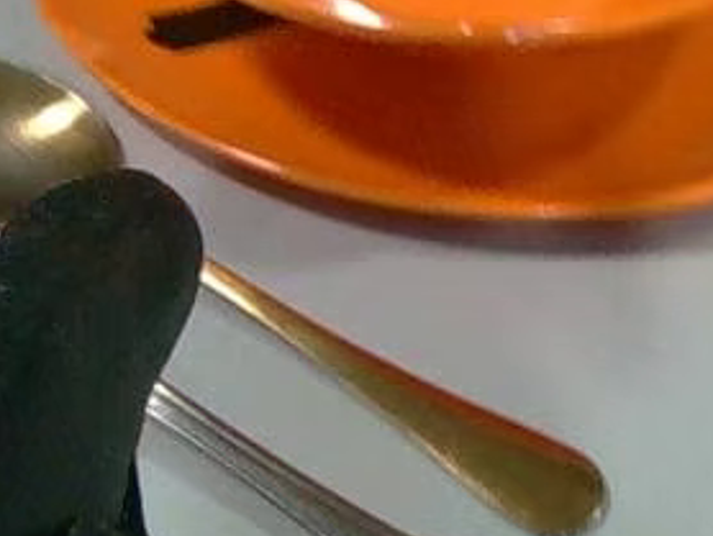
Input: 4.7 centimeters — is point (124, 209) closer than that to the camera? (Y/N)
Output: N
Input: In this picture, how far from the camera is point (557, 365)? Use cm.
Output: approx. 22.1 centimeters
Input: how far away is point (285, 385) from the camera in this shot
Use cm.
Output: approx. 22.1 centimeters
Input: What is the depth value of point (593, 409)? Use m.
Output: approx. 0.215 meters
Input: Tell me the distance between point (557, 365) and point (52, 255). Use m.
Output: approx. 0.157 meters
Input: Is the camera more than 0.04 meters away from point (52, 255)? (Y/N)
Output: Y
